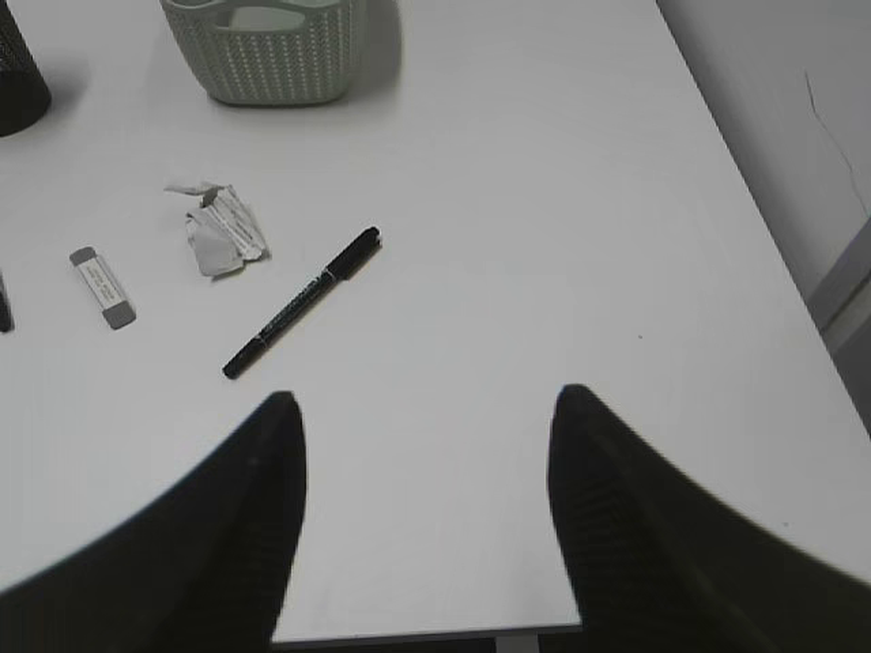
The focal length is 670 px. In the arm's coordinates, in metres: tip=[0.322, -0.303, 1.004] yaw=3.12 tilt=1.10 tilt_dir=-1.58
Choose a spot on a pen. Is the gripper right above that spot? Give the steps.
Pen: pixel (302, 301)
Spot straight below the gripper: below the image
Error right in the image ≈ -0.077 m
Error up in the image ≈ 0.201 m
Image right, in the arm's axes = (cos(yaw), sin(yaw)) = (cos(3.12), sin(3.12)) = (-1.000, 0.022)
Image up, in the arm's axes = (-sin(yaw), cos(yaw)) = (-0.022, -1.000)
Move = error right × image right + error up × image up = -0.077 × (-1.000, 0.022) + 0.201 × (-0.022, -1.000) = (0.073, -0.203) m
Target = tip + move = (0.322, -0.303) + (0.073, -0.203) = (0.395, -0.506) m
Distance to move = √(0.073² + (-0.203)²) = 0.216 m
Lined up (within 0.02 m)? 0.216 ≥ 0.02, so no
